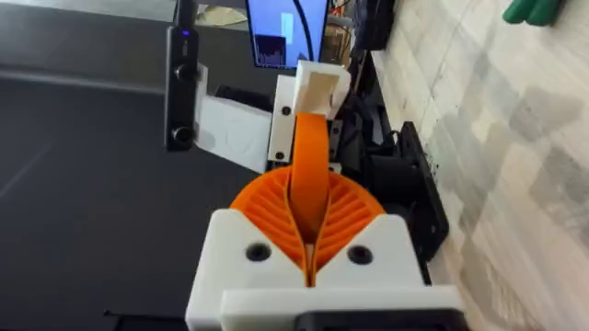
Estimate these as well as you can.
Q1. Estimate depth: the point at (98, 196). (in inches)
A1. 89.3 inches

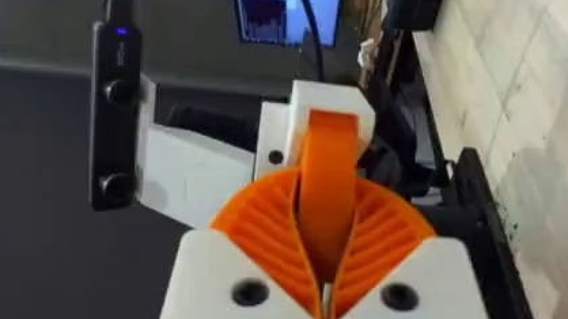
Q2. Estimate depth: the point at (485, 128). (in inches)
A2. 17.9 inches

